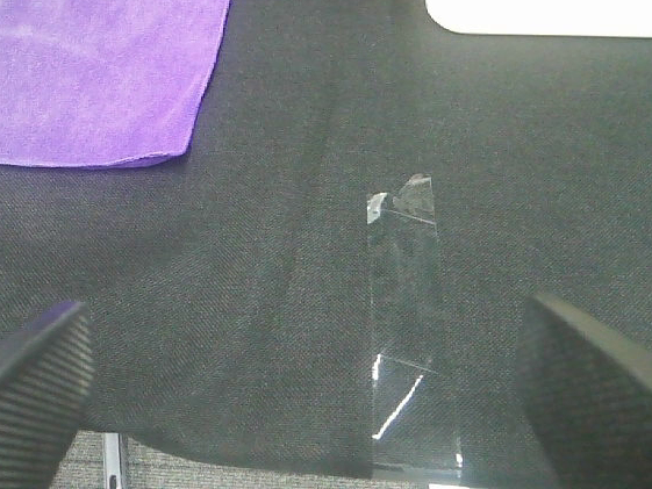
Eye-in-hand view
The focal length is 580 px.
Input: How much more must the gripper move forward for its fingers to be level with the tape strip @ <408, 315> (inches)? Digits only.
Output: 7.4
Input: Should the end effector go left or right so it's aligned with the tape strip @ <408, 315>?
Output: right
